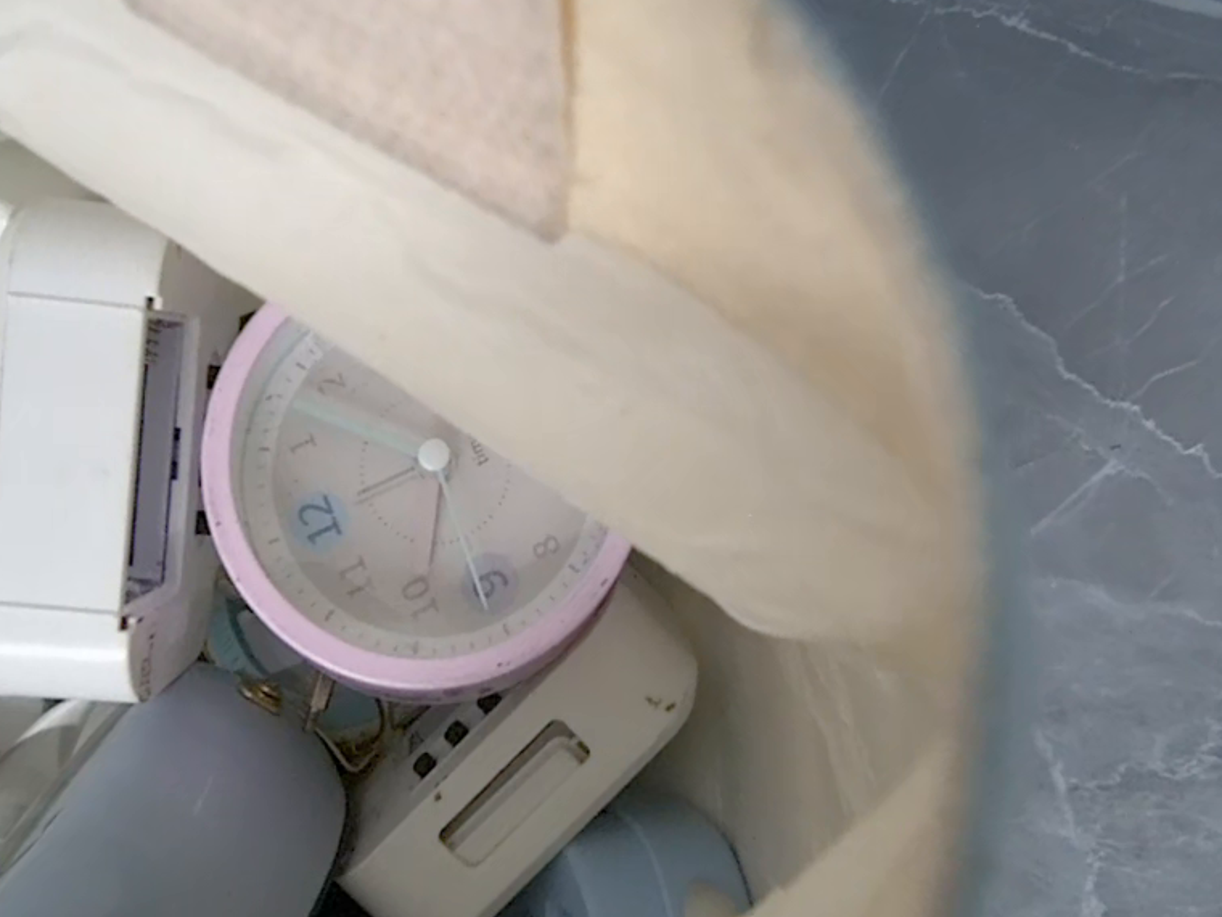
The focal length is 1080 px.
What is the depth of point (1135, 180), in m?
0.300
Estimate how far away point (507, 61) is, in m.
0.064
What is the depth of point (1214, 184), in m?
0.294
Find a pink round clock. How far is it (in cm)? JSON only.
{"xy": [407, 555], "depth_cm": 21.0}
